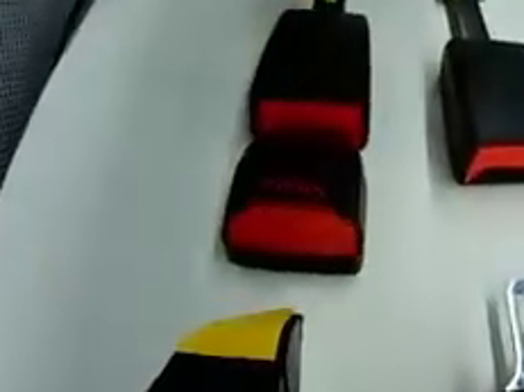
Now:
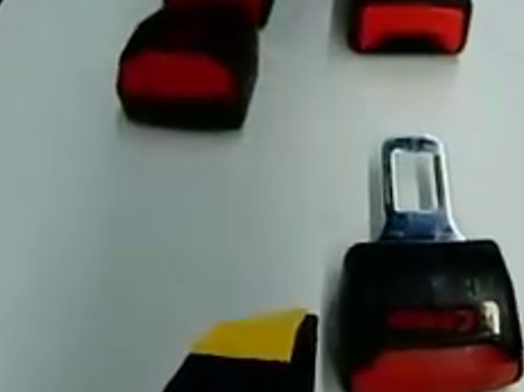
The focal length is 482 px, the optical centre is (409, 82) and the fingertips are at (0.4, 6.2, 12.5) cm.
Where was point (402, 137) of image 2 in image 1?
out of view
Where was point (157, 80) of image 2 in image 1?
[271, 234]
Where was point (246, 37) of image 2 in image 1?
[358, 180]
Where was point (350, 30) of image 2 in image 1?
[453, 161]
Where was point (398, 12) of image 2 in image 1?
[510, 150]
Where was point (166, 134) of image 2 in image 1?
[271, 276]
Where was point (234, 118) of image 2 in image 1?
[352, 266]
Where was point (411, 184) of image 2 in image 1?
out of view
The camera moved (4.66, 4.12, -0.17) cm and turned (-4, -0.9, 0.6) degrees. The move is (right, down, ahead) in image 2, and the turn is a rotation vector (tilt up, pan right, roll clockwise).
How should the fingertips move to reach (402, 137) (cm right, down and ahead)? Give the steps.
In image 1: out of view, so can't triangulate
Depth ≈ 18.4 cm
Right of the camera = (x - centre x) · depth / focal length = (402 - 409) · 18.4 / 482 = -0.3 cm
Down from the camera = (y - centre y) · depth / focal length = (137 - 82) · 18.4 / 482 = 2.1 cm
From the fingertips = (right, down, depth) - fingertips = (-0.3, 2.1, 18.4) - (0.4, 6.2, 12.5) = (-0.7, -4.1, 5.9) cm
Between the fingers? no
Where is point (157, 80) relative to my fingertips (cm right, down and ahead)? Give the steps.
In image 1: (271, 234)
Lens distortion: too large to triangulate
Depth ≈ 15.7 cm
Right of the camera ≈ -9.1 cm
Down from the camera ≈ -0.1 cm
From the fingertips = (right, down, depth) - fingertips = (-9.1, -0.1, 15.7) - (0.4, 6.2, 12.5) = (-9.5, -6.3, 3.2) cm
Between the fingers? no
